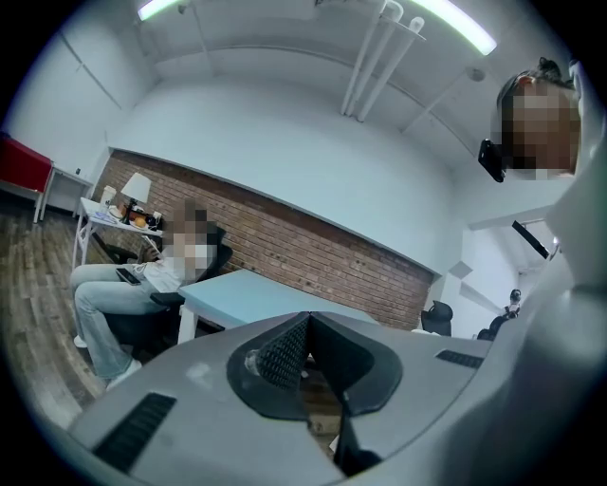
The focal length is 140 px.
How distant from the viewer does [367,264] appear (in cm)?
137.3

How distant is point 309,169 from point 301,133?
0.458m

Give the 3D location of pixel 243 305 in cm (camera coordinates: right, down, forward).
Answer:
(-26.7, 26.6, 55.1)

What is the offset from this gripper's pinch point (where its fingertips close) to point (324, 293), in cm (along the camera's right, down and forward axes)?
(16.7, 42.8, 118.5)

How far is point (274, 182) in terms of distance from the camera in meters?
1.194

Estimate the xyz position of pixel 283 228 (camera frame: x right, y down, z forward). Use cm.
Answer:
(-21.3, -13.3, 130.2)

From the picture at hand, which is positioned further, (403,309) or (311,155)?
(403,309)

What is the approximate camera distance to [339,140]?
4.297 ft

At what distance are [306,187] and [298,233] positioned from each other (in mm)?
428

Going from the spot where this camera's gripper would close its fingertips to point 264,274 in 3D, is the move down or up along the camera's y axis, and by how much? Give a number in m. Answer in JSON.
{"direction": "down", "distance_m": 0.237}

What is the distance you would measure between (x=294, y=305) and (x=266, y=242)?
25.97 inches

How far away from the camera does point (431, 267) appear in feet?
4.342

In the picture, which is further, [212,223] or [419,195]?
[419,195]

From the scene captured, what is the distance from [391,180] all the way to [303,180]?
957mm

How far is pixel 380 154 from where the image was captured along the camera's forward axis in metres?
1.359

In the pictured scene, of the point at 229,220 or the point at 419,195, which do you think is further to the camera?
the point at 419,195

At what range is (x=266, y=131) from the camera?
122.7cm

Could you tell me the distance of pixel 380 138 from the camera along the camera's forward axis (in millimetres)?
1386

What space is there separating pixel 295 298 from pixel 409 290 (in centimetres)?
135.5

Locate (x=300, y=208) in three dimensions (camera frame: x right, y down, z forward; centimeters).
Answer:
(-5.2, -29.9, 122.4)

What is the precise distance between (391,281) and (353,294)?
1.538 ft

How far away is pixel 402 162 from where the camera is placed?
1.391 metres

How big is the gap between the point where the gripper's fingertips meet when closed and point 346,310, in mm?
1182

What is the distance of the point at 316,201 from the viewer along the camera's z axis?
1.222 m

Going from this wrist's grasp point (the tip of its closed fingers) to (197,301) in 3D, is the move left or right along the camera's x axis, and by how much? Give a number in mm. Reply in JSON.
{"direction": "left", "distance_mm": 396}
